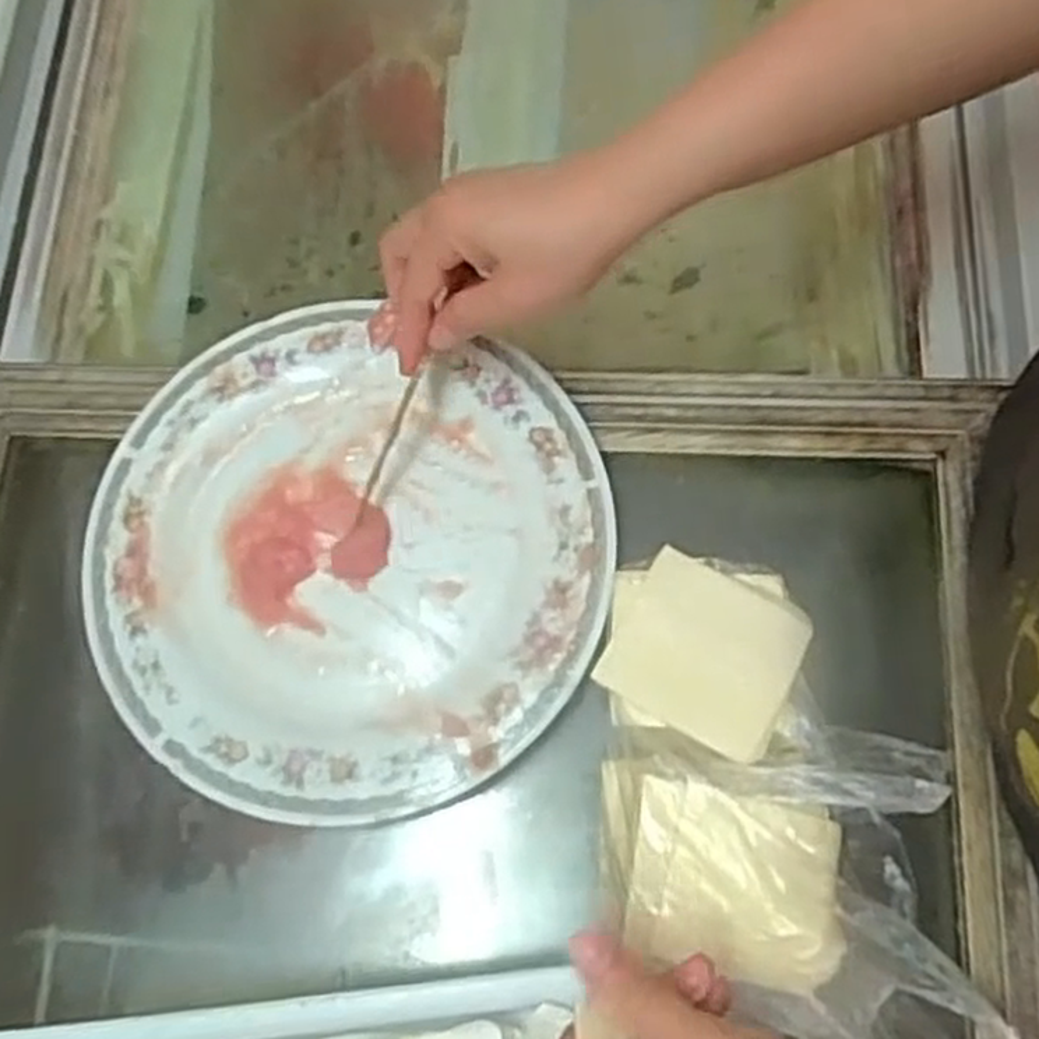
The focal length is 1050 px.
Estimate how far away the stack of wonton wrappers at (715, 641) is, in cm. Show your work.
Endpoints: (615, 601), (793, 683)
Actual size: about 8.6 cm
Size in pixels = sqrt((793 - 615)^2 + (683 - 601)^2) = 196 px
Distance from the camera = focal length * actual size / size in pixels = 1050 * 8.6 / 196 = 46.1 cm
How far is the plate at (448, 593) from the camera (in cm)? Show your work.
Endpoints: (80, 562), (616, 562)
Actual size: about 25.4 cm
Size in pixels = 616 - 80 = 536 px
Distance from the camera = focal length * actual size / size in pixels = 1050 * 25.4 / 536 = 49.8 cm
